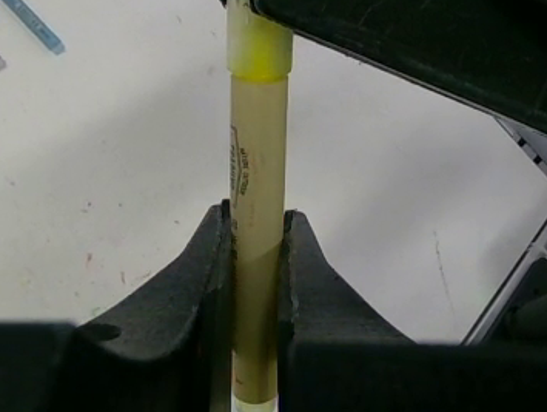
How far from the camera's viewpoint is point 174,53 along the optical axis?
55.2 centimetres

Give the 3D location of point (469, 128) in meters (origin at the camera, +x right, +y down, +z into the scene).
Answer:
(0.230, -0.091, 0.697)

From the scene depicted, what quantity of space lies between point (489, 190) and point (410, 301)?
0.19 meters

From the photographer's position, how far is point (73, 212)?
0.44m

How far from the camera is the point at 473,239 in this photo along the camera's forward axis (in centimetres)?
61.6

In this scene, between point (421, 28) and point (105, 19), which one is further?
point (105, 19)

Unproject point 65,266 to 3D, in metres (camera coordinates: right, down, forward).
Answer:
(-0.144, 0.041, 0.425)

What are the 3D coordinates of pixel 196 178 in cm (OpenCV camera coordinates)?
(-6.4, -2.4, 50.3)

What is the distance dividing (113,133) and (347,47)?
409 mm

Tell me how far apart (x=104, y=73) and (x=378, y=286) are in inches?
11.79

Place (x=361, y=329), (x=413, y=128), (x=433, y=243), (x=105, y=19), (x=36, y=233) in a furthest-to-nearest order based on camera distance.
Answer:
(x=413, y=128)
(x=433, y=243)
(x=105, y=19)
(x=36, y=233)
(x=361, y=329)

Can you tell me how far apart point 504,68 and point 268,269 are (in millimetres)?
62

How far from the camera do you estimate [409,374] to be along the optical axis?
0.114 ft

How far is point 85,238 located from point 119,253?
26 mm

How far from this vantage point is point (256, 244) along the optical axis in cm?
11.8

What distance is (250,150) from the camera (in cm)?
11.1

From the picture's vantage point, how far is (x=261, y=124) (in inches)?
4.28

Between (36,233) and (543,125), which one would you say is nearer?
(543,125)

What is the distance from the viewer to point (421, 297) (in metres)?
0.55

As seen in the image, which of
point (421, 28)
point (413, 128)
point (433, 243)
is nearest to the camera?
point (421, 28)

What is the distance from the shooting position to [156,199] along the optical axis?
0.48m

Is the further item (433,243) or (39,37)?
(433,243)

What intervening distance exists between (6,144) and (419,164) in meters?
0.40
